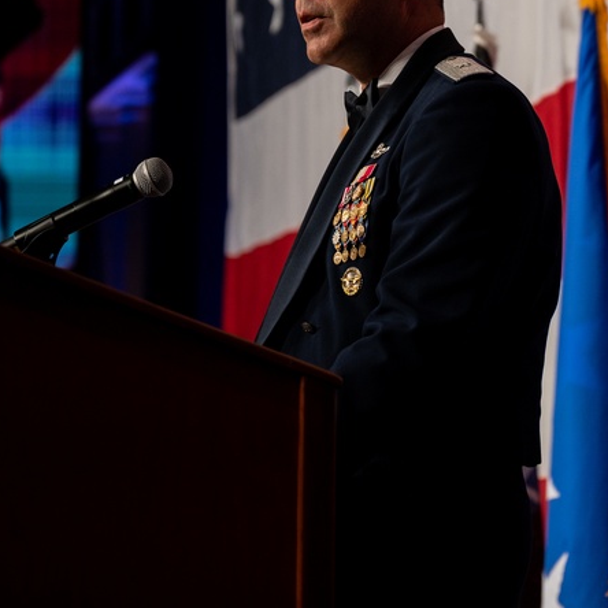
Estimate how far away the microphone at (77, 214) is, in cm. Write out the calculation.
Edge pixels: (20, 253), (171, 169)
Physical span across the line of sight ≈ 28.0 cm
Span in the image = √((171 - 20)² + (253 - 169)²) = 173 px
Focal length ≈ 4630 px
Depth = focal length · physical span / span in the image = 4630 · 28.0 / 173 = 749.4 cm
